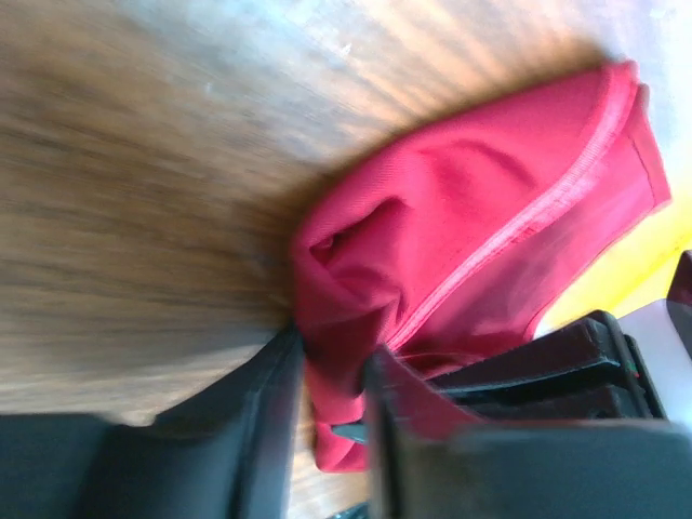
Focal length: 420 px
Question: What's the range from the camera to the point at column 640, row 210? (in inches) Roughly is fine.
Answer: 10

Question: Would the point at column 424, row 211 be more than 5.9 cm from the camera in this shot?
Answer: Yes

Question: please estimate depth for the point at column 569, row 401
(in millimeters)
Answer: 165

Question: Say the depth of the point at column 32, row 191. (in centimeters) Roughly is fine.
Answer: 7

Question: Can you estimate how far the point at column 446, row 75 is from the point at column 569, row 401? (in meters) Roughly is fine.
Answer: 0.13

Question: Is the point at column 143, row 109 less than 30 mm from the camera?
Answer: No

